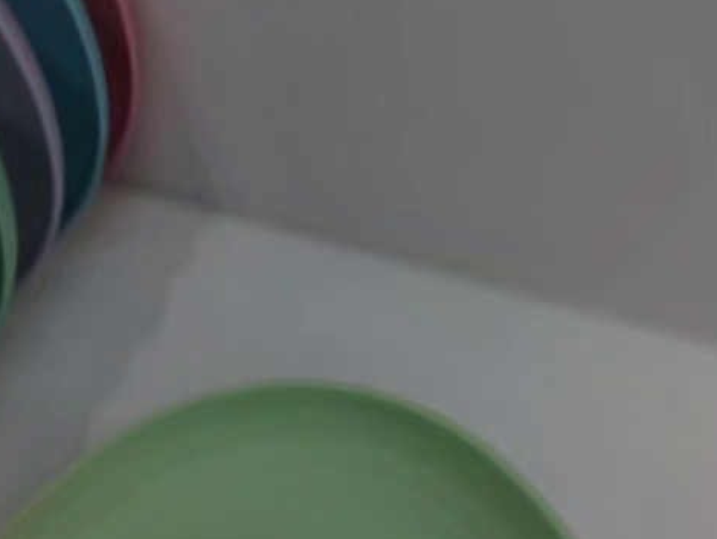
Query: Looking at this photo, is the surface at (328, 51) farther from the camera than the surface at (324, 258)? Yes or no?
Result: No
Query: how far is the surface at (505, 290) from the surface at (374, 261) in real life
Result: 7.0 cm
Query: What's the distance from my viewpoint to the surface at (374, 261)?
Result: 48.0 cm
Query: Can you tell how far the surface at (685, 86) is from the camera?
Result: 35.2 cm
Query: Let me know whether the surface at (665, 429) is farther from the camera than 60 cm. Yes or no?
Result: No
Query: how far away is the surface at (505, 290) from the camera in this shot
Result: 46.2 cm
